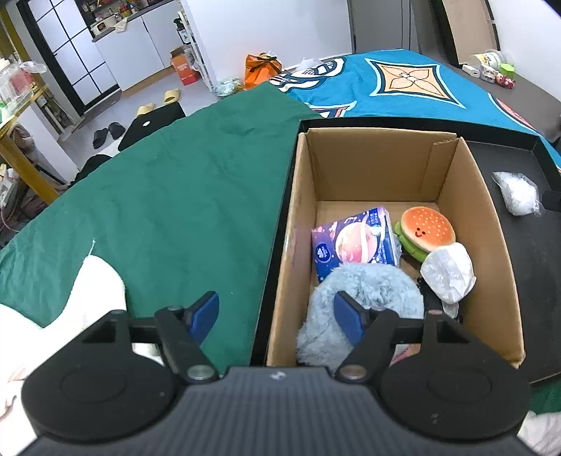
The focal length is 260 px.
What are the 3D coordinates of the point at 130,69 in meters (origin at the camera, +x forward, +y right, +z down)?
(1.822, -1.385, -1.553)

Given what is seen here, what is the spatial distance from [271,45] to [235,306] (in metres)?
1.468

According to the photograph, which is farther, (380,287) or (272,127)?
(272,127)

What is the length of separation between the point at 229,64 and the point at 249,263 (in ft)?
4.497

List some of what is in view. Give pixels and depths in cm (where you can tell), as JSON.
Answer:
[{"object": "tissue pack", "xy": [354, 242], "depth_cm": 20.6}, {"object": "burger plush", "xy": [428, 228], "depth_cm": 20.1}, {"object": "green cloth", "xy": [175, 210], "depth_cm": 35.0}, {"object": "black tray", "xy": [519, 246]}, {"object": "fluffy grey-blue plush", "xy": [372, 291], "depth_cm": 15.4}, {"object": "cardboard box", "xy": [487, 218], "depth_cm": 14.5}]

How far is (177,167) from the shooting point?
40.3cm

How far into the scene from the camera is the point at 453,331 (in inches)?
2.81

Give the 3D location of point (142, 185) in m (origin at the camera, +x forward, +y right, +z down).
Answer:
(0.400, -0.230, -0.081)

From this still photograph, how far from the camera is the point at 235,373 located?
58mm

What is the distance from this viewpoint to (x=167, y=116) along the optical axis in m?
1.007

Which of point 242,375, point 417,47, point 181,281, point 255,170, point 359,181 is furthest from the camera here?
point 417,47

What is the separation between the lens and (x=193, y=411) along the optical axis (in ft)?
0.145

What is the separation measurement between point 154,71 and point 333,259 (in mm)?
2631

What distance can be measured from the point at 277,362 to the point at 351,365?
8.0 centimetres

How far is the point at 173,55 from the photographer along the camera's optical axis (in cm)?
152.2

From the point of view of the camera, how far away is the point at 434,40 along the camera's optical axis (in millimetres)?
492

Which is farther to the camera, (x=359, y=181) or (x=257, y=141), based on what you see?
(x=257, y=141)

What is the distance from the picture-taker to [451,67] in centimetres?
50.1
